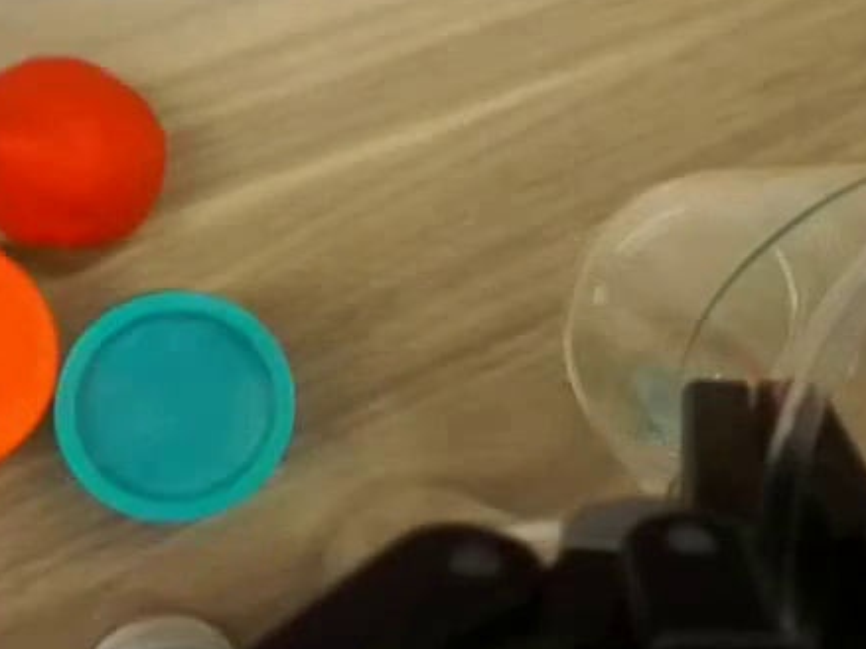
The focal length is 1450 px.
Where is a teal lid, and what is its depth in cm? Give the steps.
Position in the image: (176, 383)
Edges: (56, 407), (294, 407)
Size in the image = 294 - 56 = 238 px
Real size ≈ 5.0 cm
Distance from the camera = focal length * real size / size in the image = 1450 * 5.0 / 238 = 30.5 cm
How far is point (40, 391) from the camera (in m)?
0.302
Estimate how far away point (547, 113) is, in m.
0.382
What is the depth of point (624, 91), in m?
0.387
